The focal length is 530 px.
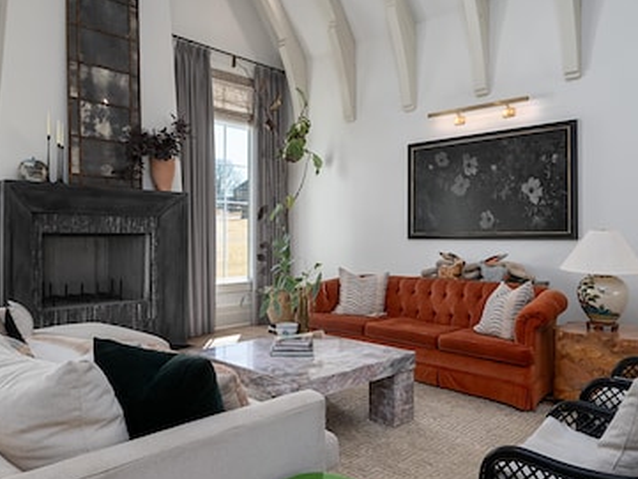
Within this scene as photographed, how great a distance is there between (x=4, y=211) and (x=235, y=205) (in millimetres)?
2959

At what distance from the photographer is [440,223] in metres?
5.73

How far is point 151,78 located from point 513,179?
3.63m

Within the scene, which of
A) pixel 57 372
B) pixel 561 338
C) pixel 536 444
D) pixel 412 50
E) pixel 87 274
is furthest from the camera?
pixel 412 50

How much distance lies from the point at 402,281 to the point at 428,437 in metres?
2.18

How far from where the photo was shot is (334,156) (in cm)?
670

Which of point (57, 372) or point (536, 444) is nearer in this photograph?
point (57, 372)

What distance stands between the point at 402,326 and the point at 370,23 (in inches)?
143

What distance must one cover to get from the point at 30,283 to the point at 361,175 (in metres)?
3.81

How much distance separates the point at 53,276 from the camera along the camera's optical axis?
4629 mm

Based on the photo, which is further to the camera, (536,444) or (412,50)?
(412,50)

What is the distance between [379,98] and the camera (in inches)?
248

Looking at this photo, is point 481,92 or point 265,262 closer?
point 481,92

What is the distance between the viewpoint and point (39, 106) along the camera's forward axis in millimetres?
4313

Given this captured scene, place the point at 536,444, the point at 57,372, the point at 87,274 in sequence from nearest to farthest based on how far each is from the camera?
the point at 57,372, the point at 536,444, the point at 87,274

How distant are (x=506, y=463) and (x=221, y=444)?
0.97 meters

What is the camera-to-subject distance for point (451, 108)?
569 cm

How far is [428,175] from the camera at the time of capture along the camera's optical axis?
583cm

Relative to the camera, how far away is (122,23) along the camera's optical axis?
4851mm

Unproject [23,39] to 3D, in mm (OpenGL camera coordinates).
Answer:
(-2479, 1678, -4216)

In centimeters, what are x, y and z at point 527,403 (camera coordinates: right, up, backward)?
(136, -108, -374)

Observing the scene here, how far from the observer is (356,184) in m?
6.51

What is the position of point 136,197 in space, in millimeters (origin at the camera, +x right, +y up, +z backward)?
(-1688, 396, -4789)
